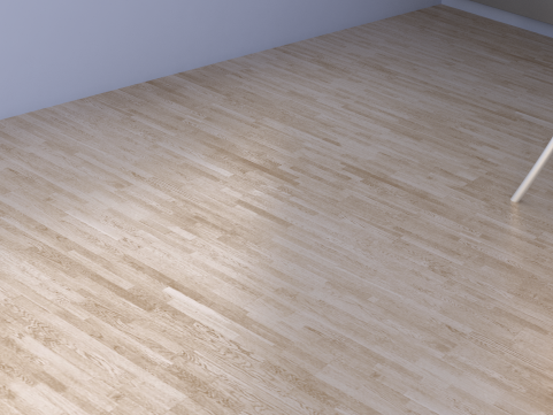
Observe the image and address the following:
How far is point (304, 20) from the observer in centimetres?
458

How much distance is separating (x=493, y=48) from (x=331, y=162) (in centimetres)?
195

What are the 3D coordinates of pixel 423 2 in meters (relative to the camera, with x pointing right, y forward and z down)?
(0.80, 5.52, -1.12)

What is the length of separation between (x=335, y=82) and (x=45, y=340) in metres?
2.21

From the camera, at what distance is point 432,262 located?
2871mm

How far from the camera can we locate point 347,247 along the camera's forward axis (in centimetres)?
287

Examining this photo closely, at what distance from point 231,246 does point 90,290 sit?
46 cm

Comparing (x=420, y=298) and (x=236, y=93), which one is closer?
(x=420, y=298)

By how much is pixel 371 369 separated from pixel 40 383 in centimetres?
74

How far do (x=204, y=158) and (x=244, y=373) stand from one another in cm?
115

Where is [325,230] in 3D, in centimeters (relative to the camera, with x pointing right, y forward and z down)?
(14, 294, 6)

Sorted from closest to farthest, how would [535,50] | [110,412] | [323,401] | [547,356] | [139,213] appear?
[110,412] → [323,401] → [547,356] → [139,213] → [535,50]

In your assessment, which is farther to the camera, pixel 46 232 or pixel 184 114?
pixel 184 114

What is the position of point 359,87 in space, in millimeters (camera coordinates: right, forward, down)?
(338, 4149, -489)

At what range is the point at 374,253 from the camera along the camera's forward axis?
2865 mm

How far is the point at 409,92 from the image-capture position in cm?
420

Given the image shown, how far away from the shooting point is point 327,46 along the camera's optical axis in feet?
15.1

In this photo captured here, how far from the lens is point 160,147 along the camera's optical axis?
329 cm

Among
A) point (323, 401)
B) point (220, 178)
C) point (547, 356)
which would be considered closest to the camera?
point (323, 401)

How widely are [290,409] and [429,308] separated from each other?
2.01 feet

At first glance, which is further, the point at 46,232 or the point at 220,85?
the point at 220,85

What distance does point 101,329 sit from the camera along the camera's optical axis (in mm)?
2323

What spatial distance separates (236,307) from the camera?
250 cm
